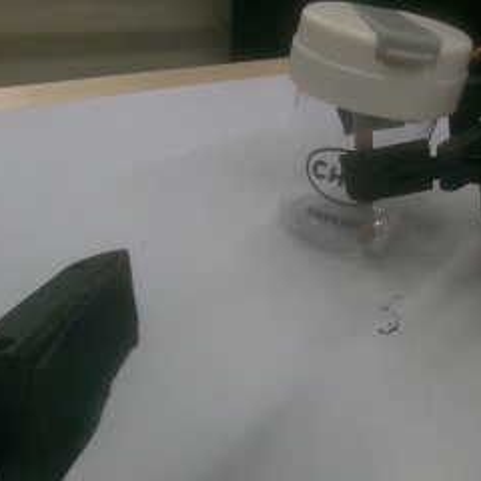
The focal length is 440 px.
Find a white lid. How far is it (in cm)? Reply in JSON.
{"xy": [379, 59], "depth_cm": 17.0}
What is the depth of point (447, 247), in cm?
26.8
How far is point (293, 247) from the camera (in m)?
0.244
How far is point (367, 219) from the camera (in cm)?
22.6
